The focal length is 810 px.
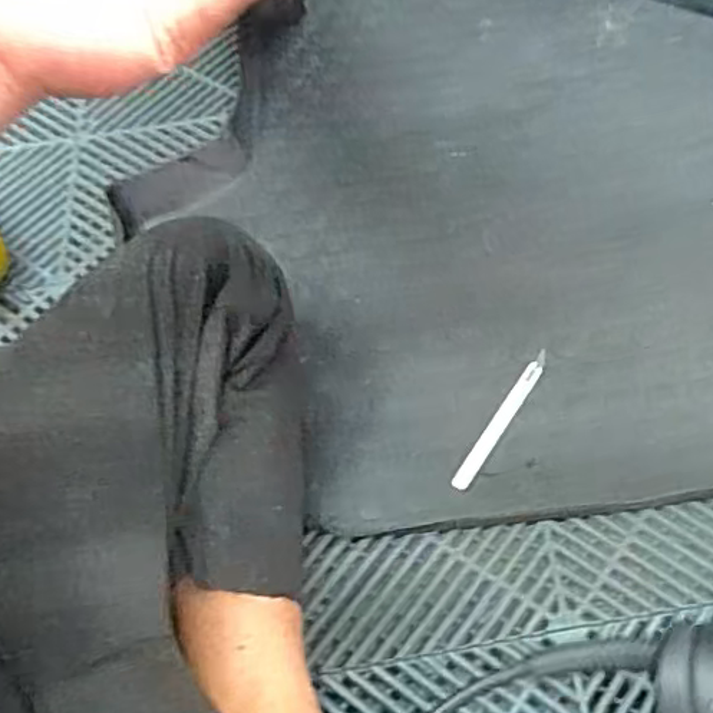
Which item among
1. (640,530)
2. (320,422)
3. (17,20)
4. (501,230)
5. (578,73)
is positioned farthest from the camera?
(578,73)

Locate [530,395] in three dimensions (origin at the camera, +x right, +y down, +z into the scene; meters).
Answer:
(0.147, 0.032, 0.658)

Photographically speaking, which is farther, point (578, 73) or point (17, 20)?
point (578, 73)

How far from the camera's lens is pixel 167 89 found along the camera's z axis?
0.921 metres

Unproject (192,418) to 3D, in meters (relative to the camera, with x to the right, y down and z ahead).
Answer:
(-0.099, 0.041, 0.546)

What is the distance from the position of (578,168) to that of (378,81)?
25.1 centimetres

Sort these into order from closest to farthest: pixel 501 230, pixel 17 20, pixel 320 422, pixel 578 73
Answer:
pixel 17 20 < pixel 320 422 < pixel 501 230 < pixel 578 73

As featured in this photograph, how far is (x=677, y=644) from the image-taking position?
0.299 meters

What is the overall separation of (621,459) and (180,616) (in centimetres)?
33.7

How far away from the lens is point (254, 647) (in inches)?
20.99

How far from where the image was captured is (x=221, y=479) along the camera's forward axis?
0.553 meters

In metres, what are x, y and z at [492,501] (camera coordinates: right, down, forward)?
(0.107, 0.112, 0.610)

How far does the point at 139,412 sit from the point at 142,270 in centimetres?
10.8

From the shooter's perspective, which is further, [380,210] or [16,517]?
[380,210]

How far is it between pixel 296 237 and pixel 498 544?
35.4cm

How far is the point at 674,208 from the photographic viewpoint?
2.404ft

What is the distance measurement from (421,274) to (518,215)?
11.6 centimetres

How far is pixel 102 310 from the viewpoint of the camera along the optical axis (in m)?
0.585

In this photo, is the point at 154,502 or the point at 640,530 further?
the point at 640,530

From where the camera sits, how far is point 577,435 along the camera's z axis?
2.066 feet

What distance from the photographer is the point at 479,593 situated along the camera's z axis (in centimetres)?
58.9

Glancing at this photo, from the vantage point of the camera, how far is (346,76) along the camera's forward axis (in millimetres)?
922

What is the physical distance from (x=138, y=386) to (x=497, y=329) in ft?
0.977
